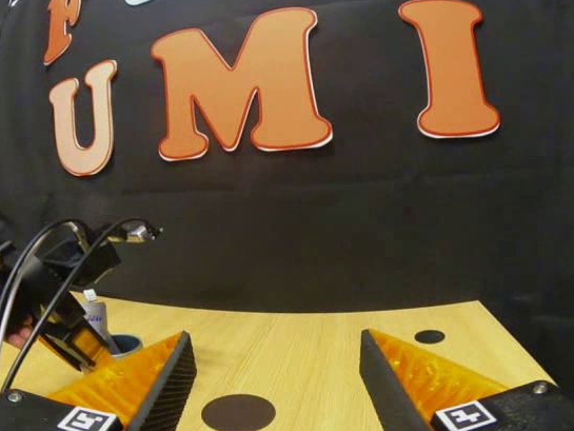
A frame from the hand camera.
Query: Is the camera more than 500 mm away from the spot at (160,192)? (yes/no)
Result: yes
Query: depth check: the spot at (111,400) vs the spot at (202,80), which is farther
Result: the spot at (202,80)
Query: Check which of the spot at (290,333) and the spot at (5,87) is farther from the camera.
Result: the spot at (5,87)
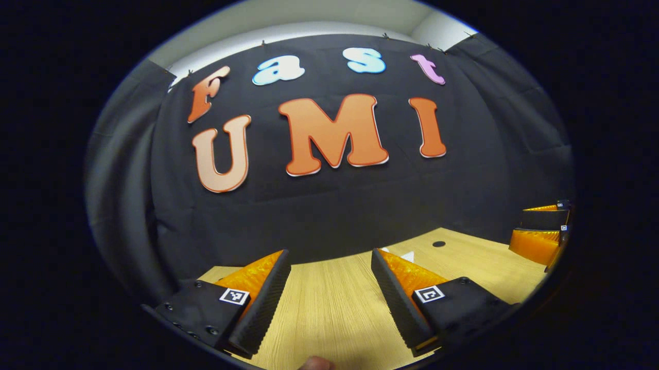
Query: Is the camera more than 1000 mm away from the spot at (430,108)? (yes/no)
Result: no
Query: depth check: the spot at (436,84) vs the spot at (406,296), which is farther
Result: the spot at (436,84)
